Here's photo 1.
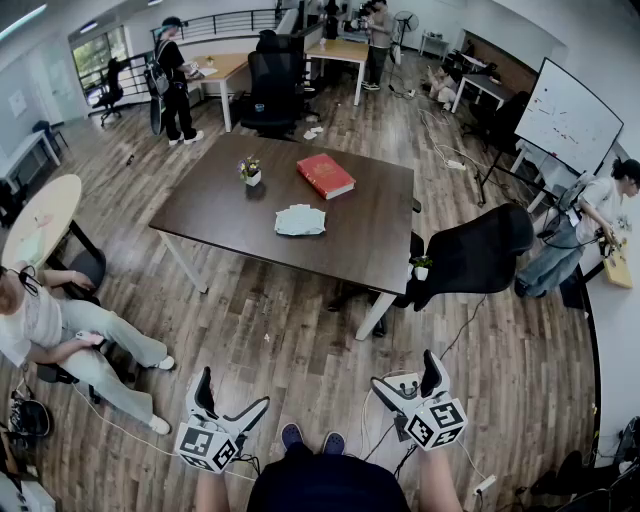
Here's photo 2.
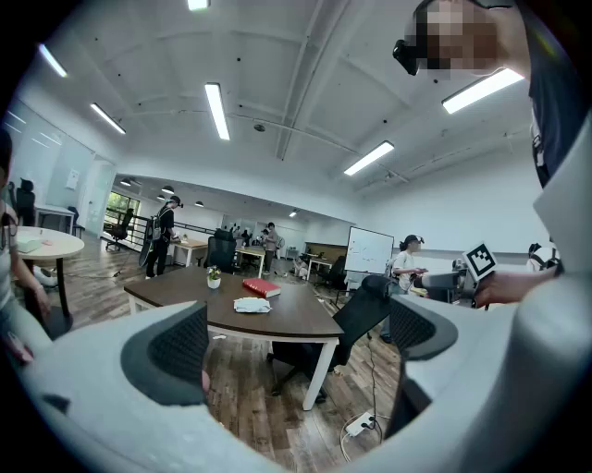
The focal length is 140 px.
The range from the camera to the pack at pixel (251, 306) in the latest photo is 0.70 meters.
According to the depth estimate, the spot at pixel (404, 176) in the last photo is 2.71 meters from the camera.
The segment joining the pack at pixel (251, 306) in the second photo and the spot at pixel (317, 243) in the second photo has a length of 5.45 meters.
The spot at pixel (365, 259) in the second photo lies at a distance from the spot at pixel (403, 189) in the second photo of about 1.98 meters.
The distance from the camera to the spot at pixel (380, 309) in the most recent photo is 0.87 meters.
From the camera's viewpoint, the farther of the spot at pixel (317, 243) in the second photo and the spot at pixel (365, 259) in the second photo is the spot at pixel (317, 243) in the second photo.
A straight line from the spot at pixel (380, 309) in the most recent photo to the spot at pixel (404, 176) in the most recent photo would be 3.24 meters long.
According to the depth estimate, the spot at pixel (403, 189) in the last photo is 2.88 meters from the camera.
